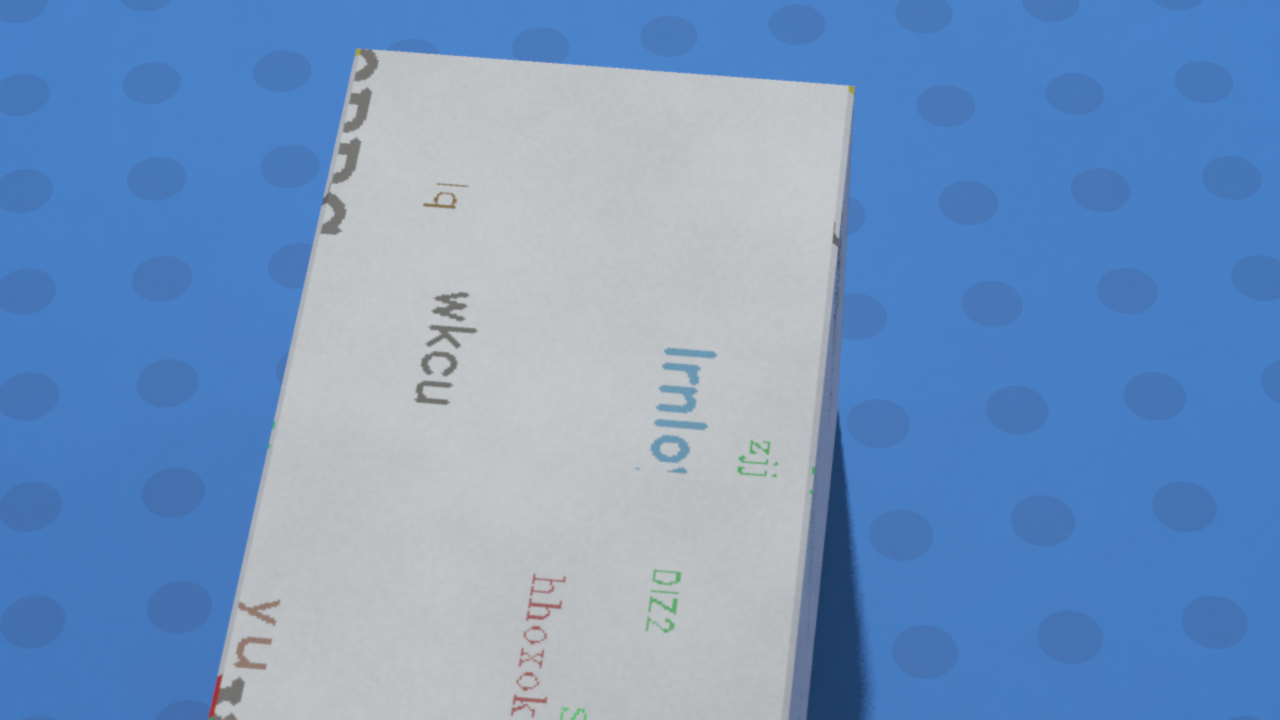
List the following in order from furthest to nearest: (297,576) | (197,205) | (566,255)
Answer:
(197,205), (566,255), (297,576)

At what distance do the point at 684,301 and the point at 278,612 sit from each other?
0.230 feet

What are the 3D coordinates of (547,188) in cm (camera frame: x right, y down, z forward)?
(-1.2, -2.3, 50.9)

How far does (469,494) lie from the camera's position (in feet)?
1.564

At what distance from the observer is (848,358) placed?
0.581m

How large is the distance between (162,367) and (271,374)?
0.017 meters

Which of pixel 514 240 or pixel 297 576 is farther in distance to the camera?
pixel 514 240

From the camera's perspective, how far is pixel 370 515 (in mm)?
475

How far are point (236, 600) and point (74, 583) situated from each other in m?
0.094

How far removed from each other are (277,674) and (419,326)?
5.7 centimetres

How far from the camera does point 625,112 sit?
0.518 meters

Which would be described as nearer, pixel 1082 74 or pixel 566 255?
pixel 566 255

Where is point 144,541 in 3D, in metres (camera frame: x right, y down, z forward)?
(-0.072, 0.027, 0.560)

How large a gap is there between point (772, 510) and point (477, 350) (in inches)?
1.79

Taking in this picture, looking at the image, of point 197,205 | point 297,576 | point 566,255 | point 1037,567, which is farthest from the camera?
point 197,205

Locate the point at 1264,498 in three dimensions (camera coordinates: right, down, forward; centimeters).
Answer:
(9.2, 2.0, 56.4)

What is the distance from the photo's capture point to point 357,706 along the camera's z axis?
0.456 m

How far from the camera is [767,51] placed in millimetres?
623

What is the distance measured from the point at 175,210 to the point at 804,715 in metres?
0.141

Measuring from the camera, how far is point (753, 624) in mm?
464

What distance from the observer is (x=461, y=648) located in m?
0.462

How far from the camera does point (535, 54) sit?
2.043 ft
